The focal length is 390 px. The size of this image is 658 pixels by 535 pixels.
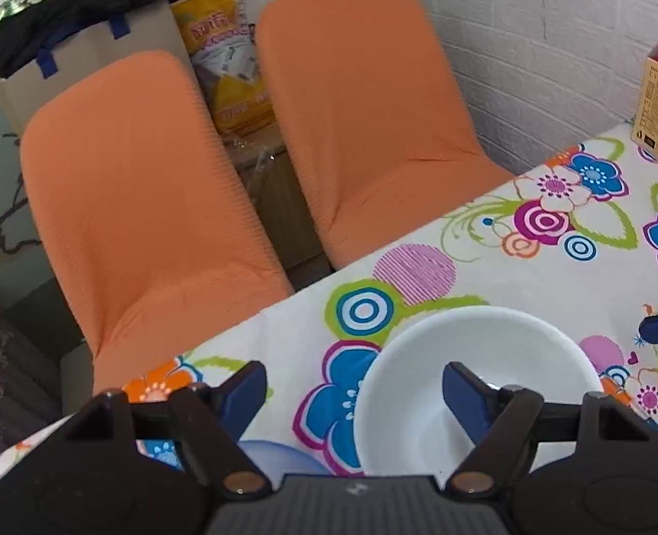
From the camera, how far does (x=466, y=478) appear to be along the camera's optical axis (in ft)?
0.195

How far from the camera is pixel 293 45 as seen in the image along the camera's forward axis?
0.568 metres

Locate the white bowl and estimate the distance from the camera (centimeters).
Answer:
(411,397), 18.1 centimeters

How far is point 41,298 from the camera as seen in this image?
3.538ft

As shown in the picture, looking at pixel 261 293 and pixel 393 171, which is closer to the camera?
pixel 261 293

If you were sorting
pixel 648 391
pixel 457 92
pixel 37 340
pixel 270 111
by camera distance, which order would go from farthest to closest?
pixel 37 340
pixel 270 111
pixel 457 92
pixel 648 391

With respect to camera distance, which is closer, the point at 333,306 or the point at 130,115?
the point at 333,306

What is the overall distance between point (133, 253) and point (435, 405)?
1.845ft

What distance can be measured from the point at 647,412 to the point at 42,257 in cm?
141.8

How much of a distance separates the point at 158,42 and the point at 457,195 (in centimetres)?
69.3

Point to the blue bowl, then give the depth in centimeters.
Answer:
[270, 455], 16.1 centimeters

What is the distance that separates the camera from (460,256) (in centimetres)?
26.8

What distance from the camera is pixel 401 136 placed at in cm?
70.7

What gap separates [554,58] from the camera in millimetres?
559

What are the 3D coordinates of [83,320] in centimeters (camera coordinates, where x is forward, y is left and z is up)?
(58.6, 43.5, -9.0)

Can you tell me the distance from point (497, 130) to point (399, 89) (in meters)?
0.312

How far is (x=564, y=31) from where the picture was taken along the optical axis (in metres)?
0.502

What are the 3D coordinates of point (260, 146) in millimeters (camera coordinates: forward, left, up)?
(872, 162, 281)

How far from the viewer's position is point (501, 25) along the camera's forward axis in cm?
63.0
